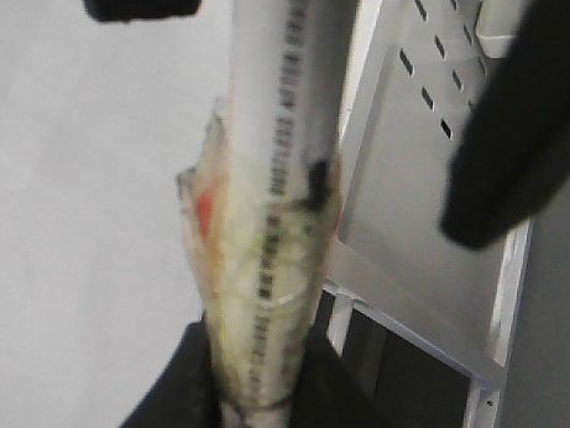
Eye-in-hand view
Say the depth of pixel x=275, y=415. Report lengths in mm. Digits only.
101
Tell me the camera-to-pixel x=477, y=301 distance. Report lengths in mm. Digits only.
530
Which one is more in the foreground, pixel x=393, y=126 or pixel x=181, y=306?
pixel x=181, y=306
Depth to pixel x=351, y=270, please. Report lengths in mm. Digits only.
315
